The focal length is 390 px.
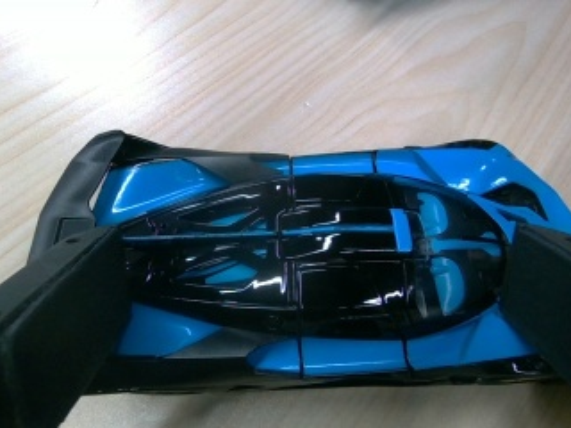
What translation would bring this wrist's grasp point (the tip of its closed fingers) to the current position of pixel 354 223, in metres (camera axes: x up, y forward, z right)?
(0.005, -0.017, 0.010)

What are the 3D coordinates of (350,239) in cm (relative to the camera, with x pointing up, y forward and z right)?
(-0.6, 9.2, 1.5)

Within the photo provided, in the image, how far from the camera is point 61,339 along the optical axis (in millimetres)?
63

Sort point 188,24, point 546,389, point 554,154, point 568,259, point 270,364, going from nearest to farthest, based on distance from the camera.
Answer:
1. point 568,259
2. point 270,364
3. point 546,389
4. point 554,154
5. point 188,24

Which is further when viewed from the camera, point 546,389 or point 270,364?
point 546,389

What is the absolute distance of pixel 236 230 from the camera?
0.093m

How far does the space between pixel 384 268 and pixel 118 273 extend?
0.201ft

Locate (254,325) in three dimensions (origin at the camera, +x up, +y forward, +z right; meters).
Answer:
(-0.026, 0.092, -0.007)

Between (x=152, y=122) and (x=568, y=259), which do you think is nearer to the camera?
(x=568, y=259)

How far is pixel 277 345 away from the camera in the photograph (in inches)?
3.59

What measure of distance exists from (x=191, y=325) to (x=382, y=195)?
59mm

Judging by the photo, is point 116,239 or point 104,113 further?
point 104,113

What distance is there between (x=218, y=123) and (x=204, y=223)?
0.073 meters

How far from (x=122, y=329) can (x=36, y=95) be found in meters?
0.132

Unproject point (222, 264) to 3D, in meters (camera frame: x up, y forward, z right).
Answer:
(-0.013, 0.095, -0.016)

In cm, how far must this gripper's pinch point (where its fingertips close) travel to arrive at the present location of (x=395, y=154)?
3.6

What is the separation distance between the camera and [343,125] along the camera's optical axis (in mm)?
154

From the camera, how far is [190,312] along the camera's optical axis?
87 millimetres

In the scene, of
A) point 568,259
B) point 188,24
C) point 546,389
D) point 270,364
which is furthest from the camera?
point 188,24

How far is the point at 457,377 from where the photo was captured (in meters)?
0.095

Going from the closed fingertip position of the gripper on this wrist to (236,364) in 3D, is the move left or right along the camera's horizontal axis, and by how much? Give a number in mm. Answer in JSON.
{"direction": "left", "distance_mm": 18}

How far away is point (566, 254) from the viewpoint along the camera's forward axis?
0.227 ft

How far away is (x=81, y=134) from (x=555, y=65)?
20.3 centimetres

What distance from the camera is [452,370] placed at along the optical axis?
3.66 inches

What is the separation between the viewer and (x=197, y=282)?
0.091m

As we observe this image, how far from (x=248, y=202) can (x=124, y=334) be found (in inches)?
1.59

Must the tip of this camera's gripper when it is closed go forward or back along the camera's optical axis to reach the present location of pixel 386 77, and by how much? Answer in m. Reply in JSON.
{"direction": "forward", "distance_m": 0.053}
